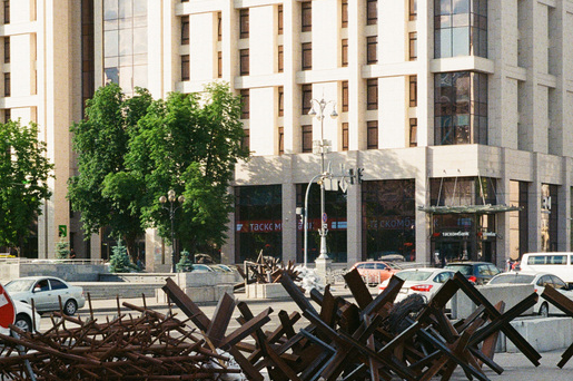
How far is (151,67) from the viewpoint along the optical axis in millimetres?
78305

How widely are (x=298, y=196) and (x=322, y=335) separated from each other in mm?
59317

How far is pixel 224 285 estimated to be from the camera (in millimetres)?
43327

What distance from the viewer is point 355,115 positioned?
70430 millimetres

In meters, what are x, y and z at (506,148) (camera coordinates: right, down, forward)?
(14.23, -2.70, 68.88)

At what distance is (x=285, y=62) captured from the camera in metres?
73.0

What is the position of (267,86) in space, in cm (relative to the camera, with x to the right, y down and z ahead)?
(-130, -717, 7398)

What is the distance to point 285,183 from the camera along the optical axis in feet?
240

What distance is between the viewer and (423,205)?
6805cm

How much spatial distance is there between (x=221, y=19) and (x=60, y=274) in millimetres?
25541

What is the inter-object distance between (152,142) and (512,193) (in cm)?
2358

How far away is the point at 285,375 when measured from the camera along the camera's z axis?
14.8 meters

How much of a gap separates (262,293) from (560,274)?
18135mm

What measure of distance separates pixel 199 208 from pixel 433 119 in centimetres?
1611

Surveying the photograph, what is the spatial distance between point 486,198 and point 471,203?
1.18 metres

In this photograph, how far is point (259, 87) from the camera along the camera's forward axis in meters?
74.2

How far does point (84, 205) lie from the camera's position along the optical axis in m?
72.3

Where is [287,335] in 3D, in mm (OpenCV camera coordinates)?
(16, 2139, 15678)
